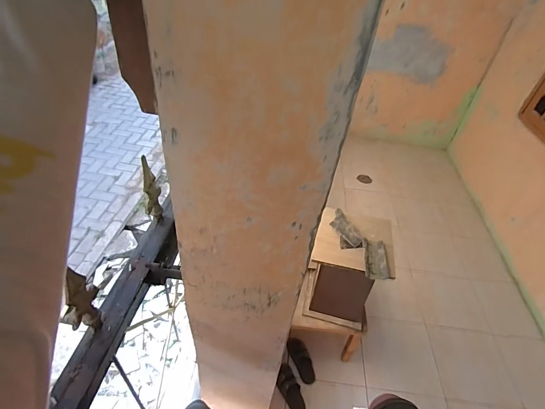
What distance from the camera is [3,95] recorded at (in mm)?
186

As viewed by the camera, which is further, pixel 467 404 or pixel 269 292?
pixel 467 404

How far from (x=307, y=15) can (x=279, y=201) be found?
195mm

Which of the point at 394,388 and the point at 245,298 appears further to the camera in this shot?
the point at 394,388

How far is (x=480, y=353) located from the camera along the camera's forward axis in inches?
68.85

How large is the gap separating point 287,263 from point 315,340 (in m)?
1.418

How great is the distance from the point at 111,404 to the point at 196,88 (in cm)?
185.8

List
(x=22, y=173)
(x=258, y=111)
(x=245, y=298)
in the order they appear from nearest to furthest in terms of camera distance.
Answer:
1. (x=22, y=173)
2. (x=258, y=111)
3. (x=245, y=298)

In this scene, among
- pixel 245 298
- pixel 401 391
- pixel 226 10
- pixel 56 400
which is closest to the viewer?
pixel 226 10

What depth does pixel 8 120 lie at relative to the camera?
18.5cm

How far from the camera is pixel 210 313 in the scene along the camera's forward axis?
55.7 cm

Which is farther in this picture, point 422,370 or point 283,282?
point 422,370

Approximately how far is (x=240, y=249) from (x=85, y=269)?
206.3 centimetres

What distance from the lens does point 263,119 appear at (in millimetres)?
313

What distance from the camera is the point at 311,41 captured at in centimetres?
26.4

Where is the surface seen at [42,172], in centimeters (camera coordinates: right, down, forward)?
(-13.5, -1.9, 19.2)

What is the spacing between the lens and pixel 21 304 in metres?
0.176

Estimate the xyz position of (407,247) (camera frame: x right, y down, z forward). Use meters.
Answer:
(0.960, 0.305, 2.320)

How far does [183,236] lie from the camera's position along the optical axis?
429mm

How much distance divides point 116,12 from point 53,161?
184 millimetres

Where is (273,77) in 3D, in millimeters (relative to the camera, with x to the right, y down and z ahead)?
(1, -110, 284)

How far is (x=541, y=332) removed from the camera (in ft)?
6.291

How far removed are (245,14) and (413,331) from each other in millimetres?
1943
